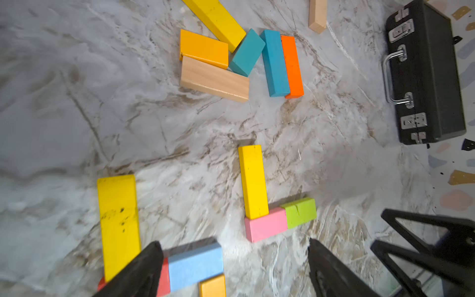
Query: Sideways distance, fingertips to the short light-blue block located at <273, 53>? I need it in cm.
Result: right: 5.8 cm
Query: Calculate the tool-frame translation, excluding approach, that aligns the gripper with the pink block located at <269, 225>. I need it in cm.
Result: right: 4.8 cm; down: 9.4 cm
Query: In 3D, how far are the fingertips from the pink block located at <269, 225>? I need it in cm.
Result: 14.4 cm
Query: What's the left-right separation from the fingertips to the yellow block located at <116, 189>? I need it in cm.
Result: left: 11.3 cm
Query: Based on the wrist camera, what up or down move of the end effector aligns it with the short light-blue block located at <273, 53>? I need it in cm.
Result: up: 10.3 cm
